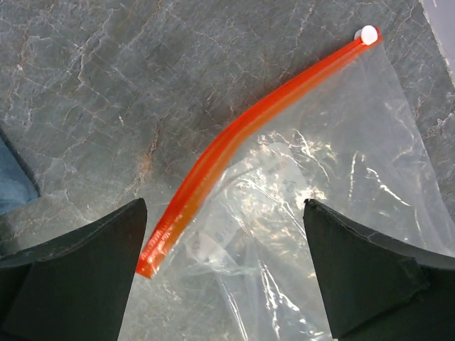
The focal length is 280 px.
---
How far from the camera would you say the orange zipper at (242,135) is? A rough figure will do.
7 inches.
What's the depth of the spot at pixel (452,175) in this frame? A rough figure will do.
11 inches.
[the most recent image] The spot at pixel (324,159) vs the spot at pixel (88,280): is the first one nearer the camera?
No.
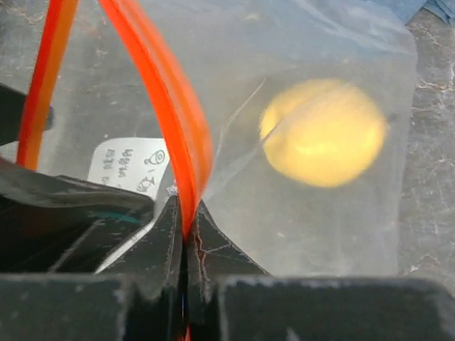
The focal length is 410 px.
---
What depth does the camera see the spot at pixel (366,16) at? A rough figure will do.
13 inches.
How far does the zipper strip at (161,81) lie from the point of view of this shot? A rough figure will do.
4 inches.
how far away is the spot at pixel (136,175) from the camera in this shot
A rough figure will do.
12 inches.
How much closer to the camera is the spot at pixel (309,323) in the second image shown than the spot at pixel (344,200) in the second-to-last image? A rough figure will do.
9 inches.
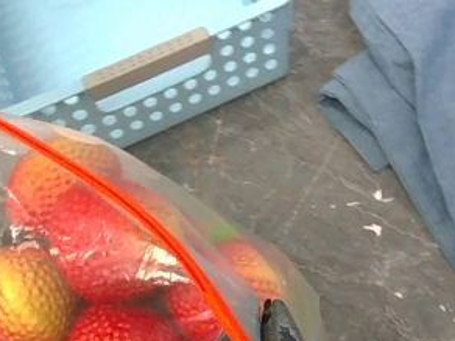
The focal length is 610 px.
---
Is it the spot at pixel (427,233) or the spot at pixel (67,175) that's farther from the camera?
The spot at pixel (427,233).
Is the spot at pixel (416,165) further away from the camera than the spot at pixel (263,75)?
No.
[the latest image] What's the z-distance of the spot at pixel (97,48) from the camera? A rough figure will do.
20 inches.
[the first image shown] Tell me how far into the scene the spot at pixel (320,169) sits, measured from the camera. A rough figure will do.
10 inches.
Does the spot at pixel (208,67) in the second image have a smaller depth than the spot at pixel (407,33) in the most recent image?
Yes.
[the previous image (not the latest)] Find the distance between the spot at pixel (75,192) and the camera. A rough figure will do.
5 inches.
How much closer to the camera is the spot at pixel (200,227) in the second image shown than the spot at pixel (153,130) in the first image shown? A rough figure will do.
4 inches.
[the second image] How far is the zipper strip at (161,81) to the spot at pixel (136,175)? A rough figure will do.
9 inches.
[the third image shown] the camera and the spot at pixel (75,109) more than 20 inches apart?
No.
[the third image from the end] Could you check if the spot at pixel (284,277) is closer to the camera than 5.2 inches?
No.
